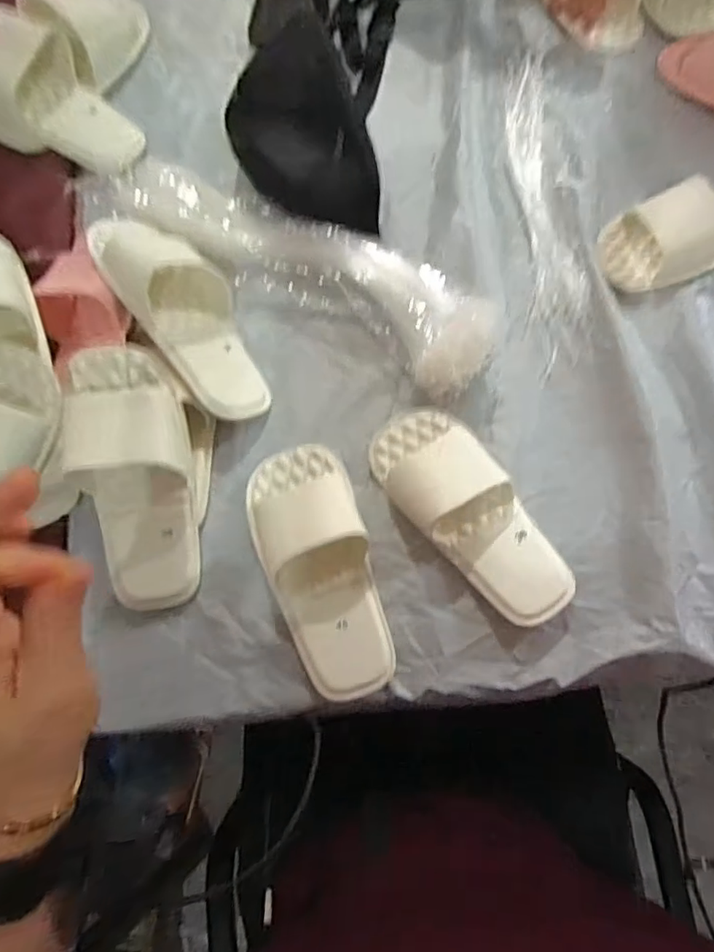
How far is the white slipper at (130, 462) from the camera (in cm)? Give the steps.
Edges: (118, 344), (140, 612)
True size across the line of sight ≈ 24.1 cm
Size in pixels = √((140 − 118)² + (612 − 344)²) = 269 px
Focal length ≈ 560 px
Depth = focal length × true size / size in pixels = 560 × 24.1 / 269 = 50.2 cm
